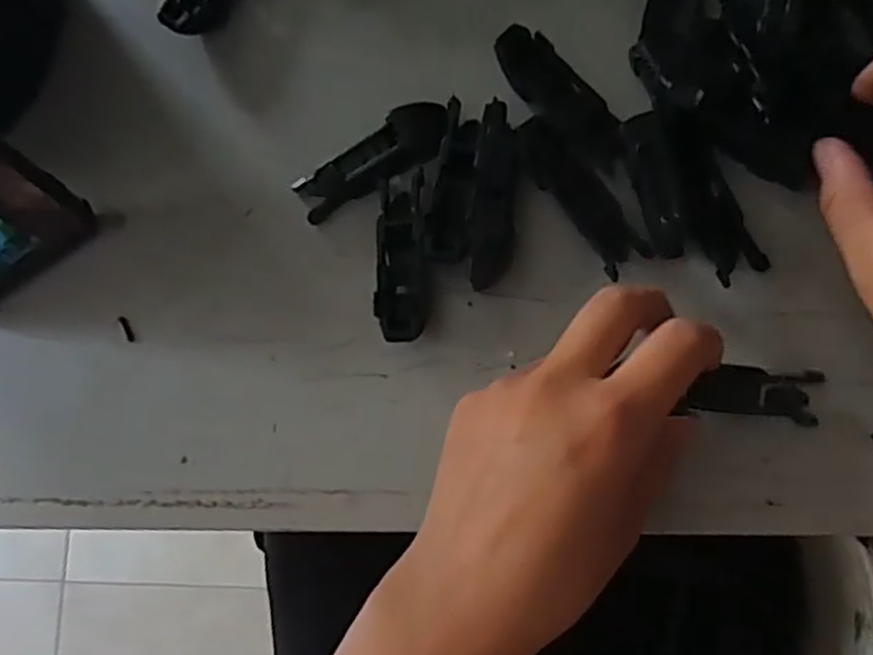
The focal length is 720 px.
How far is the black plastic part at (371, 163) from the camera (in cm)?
30.2
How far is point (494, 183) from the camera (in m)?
0.283
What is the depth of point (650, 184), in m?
0.272
